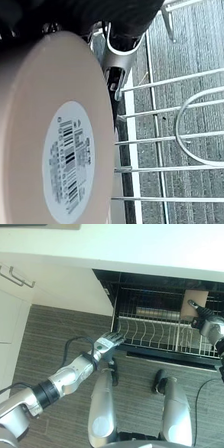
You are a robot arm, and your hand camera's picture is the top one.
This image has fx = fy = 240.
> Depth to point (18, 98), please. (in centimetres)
5.9 cm
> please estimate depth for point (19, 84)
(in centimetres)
5.9 cm
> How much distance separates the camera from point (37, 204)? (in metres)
0.065 m
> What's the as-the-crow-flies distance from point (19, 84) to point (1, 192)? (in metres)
0.027 m
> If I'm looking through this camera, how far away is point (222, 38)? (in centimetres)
63.1 cm
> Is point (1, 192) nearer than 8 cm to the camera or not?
yes
